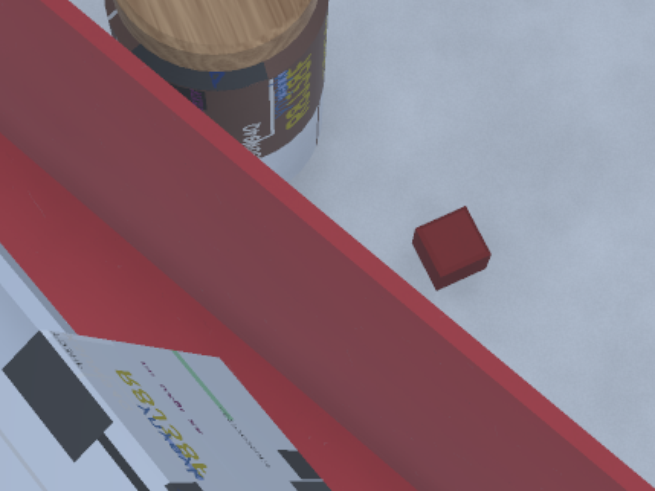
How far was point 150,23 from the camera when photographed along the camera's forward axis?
1.397 ft

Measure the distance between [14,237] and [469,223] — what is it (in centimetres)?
15.1

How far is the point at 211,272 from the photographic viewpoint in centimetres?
47.0

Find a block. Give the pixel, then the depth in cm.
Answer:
(451, 247), 51.3 cm

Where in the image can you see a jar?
(228,12)

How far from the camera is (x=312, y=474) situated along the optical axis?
314 mm

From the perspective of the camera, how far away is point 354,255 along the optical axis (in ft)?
1.157

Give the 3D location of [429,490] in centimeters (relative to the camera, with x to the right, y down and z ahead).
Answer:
(3.2, 7.6, 49.0)

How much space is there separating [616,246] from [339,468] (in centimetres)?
12.2

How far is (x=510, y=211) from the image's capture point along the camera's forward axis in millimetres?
538

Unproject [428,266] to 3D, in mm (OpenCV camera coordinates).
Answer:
(33, 7, 522)

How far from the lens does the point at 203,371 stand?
1.031ft

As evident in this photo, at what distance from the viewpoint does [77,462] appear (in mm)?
262

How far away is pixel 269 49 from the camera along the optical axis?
432 mm
